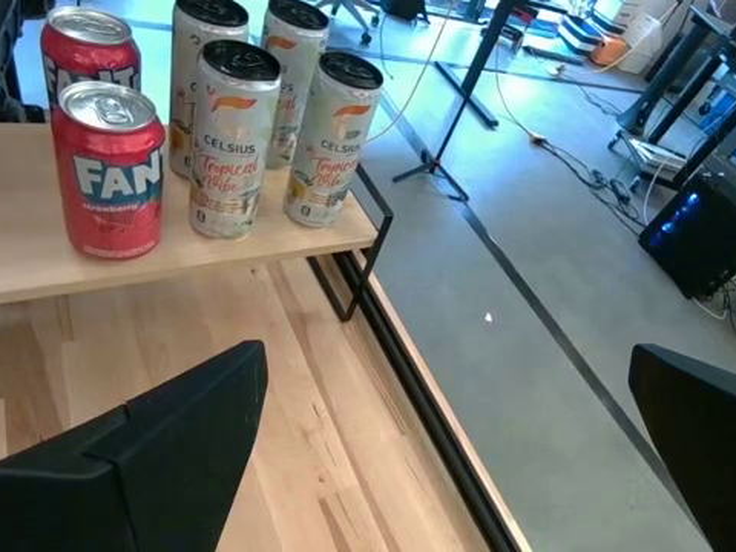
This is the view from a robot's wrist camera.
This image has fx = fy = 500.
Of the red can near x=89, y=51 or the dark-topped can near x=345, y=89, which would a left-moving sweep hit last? the red can
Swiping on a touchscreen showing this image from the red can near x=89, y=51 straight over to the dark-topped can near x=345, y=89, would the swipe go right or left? right
